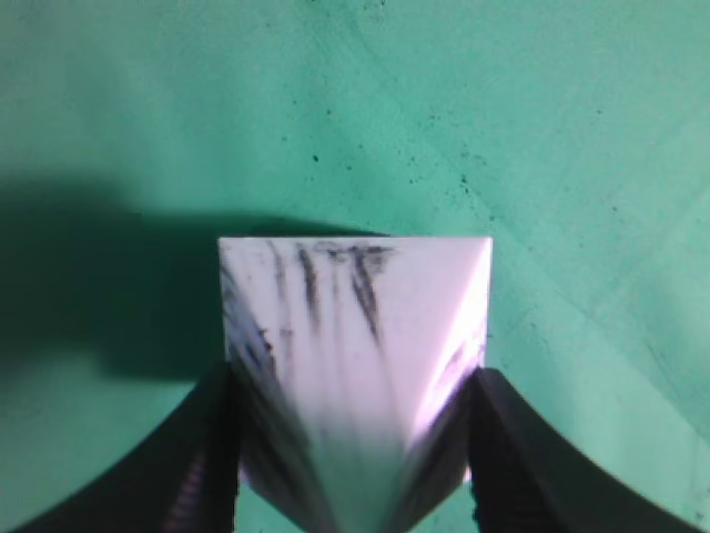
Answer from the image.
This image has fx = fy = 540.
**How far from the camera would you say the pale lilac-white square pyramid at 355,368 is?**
4 inches

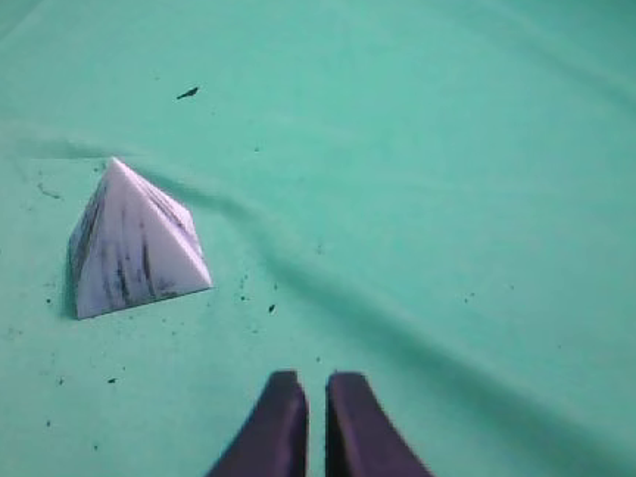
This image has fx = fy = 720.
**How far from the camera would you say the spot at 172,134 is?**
15 inches

